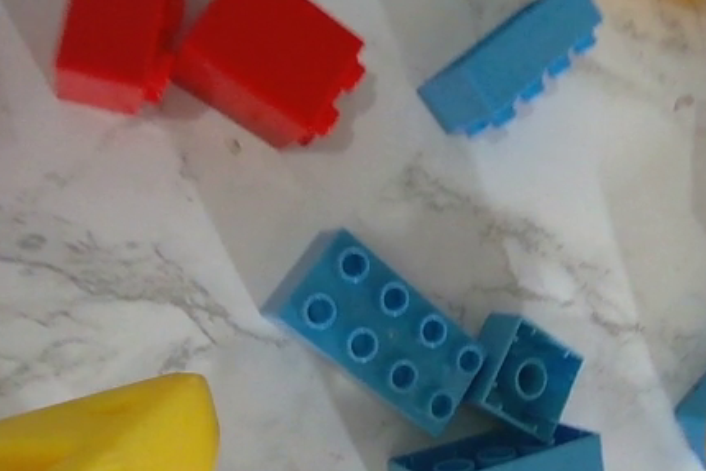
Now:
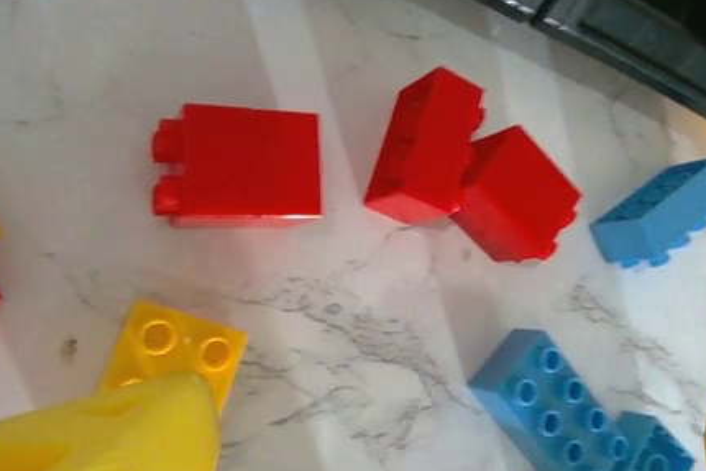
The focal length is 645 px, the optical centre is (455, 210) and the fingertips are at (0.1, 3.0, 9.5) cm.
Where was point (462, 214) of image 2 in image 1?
[207, 92]
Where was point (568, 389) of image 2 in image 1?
[384, 298]
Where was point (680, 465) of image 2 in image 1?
[564, 368]
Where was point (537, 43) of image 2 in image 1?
out of view
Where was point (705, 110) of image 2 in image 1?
out of view
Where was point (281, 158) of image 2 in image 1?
out of view
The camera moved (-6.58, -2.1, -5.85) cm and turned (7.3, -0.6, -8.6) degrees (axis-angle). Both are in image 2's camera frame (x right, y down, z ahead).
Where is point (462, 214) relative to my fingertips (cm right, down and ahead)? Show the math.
Match in image 1: (207, 92)
Lens distortion: small
With the camera's turn undone = (207, 92) rotated by (-7.3, 0.6, 8.6) degrees = (233, 141)
Parallax in x = 233 - 462 = -229 px
Pixels from centre = 233 - 455 = -222 px
Depth = (focal length · move right - pixels from centre · move ahead) / parallax = (645 · (-6.58) - (-222) · (-5.85)) / (-229) = (-4244.1 - 1298.7) / (-229) = -5542.8 / (-229) = 24.2 cm
Right of the camera = (x - centre x) · depth / focal length = (462 - 455) · 24.2 / 645 = 0.3 cm
Down from the camera = (y - centre y) · depth / focal length = (214 - 210) · 24.2 / 645 = 0.2 cm
From the fingertips = (right, down, depth) - fingertips = (0.3, 0.2, 24.2) - (0.1, 3.0, 9.5) = (0.2, -2.8, 14.7) cm
If I closed now, would that point be between the fingertips? no
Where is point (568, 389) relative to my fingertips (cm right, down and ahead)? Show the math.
Match in image 1: (384, 298)
Lens distortion: small
With the camera's turn undone = (384, 298) rotated by (-7.3, 0.6, 8.6) degrees = (370, 372)
Parallax in x = 370 - 568 = -198 px
Pixels from centre = 370 - 455 = -85 px
Depth = (focal length · move right - pixels from centre · move ahead) / parallax = (645 · (-6.58) - (-85) · (-5.85)) / (-198) = (-4244.1 - 497.25) / (-198) = -4741.35 / (-198) = 23.9 cm
Right of the camera = (x - centre x) · depth / focal length = (568 - 455) · 23.9 / 645 = 4.2 cm
Down from the camera = (y - centre y) · depth / focal length = (389 - 210) · 23.9 / 645 = 6.6 cm
From the fingertips = (right, down, depth) - fingertips = (4.2, 6.6, 23.9) - (0.1, 3.0, 9.5) = (4.1, 3.6, 14.4) cm
If I closed now, would that point be between the fingertips? no
